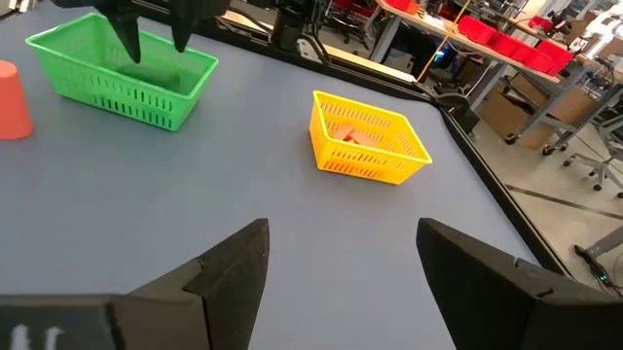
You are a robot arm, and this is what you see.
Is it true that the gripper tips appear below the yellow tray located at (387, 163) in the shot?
Yes.
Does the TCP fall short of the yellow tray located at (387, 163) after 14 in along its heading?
No
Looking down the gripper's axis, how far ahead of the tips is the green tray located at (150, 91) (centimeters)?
About 22.0 cm.
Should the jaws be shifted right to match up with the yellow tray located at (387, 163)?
Yes
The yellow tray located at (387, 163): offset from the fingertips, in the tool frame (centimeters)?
You'd move 8.3 cm right, 6.6 cm down and 27.6 cm forward.
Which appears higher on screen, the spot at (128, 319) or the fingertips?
The fingertips are higher in the photo.
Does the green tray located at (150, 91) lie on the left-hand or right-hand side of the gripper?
From what I can see, left.
